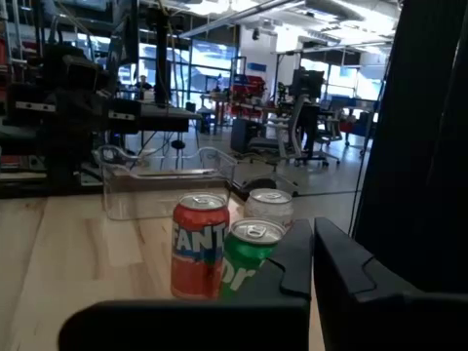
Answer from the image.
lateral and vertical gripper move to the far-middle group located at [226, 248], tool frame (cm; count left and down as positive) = [5.4, 11.0]
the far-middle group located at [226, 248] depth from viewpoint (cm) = 29.6
